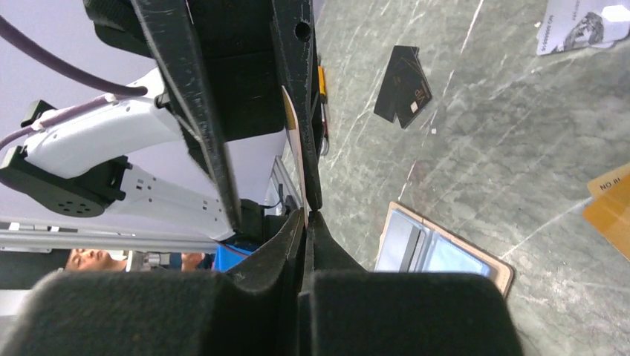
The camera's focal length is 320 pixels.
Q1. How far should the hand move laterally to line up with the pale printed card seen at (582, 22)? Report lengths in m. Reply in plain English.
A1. To line the gripper up with the pale printed card seen at (582, 22), it needs to move 0.177 m right.

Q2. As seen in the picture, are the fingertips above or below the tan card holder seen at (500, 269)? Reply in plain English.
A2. In the picture, the fingertips are above the tan card holder seen at (500, 269).

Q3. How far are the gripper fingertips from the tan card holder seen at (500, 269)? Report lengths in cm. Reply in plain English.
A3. Distance from the claw tips to the tan card holder seen at (500, 269) is estimated at 17.4 cm.

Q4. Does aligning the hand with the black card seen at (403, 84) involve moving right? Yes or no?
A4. yes

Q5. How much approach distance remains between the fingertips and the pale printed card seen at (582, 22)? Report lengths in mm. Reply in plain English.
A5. Looking down the gripper's axis, the fingertips are behind the pale printed card seen at (582, 22) by 131 mm.

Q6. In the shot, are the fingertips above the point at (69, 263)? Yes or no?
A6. Yes.

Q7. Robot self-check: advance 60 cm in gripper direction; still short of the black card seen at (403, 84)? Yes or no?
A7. no

